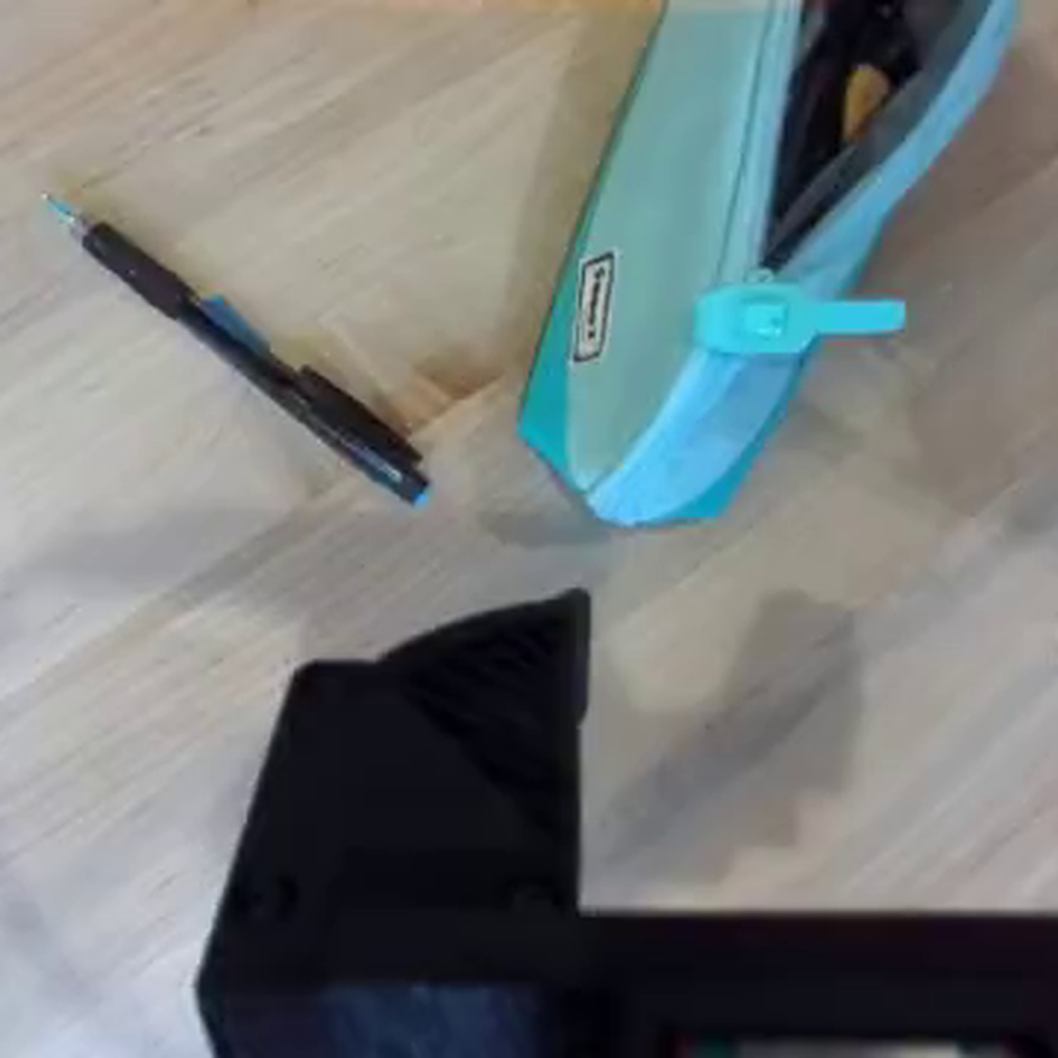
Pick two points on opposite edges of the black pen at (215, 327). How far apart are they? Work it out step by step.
Actual size: about 14.8 cm
Edges: (45, 199), (427, 487)
Size in pixels = sqrt((427 - 45)^2 + (487 - 199)^2) = 478 px
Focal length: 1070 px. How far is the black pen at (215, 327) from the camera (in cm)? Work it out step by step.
Distance from the camera = focal length * actual size / size in pixels = 1070 * 14.8 / 478 = 33.1 cm
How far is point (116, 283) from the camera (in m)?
0.34
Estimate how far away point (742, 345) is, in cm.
27.4
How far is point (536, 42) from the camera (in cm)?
37.3
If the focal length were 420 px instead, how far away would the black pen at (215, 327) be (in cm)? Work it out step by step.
Distance from the camera = focal length * actual size / size in pixels = 420 * 14.8 / 478 = 13.0 cm
